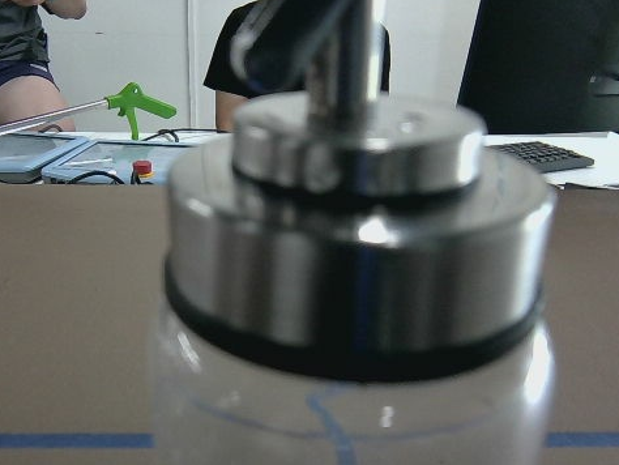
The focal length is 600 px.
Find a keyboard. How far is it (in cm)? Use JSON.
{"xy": [545, 157], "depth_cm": 111.6}
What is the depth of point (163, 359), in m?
0.326
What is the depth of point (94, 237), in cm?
53.2
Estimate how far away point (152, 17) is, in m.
2.370
